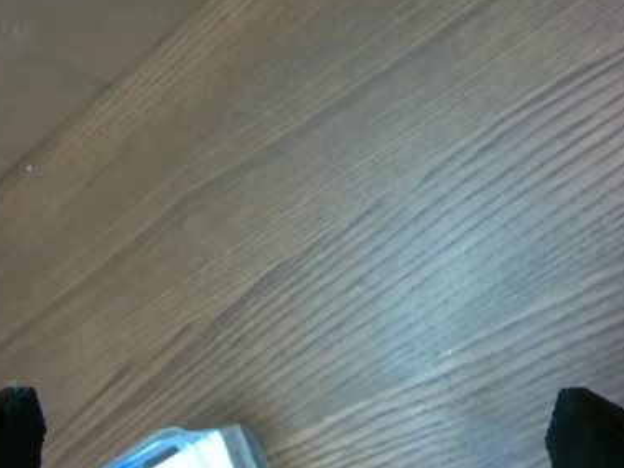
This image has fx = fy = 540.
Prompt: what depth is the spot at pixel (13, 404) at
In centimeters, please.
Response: Around 8.6 centimeters.

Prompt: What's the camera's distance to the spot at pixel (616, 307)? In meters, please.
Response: The camera is 0.345 meters from the spot at pixel (616, 307).

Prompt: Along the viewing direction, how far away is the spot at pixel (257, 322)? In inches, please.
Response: Close to 17.0 inches.

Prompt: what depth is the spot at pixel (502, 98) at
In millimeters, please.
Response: I'd say 387 millimeters.

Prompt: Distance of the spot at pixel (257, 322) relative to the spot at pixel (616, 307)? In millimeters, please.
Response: About 253 millimeters apart.

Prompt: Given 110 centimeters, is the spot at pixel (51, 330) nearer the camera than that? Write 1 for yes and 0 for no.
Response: 1

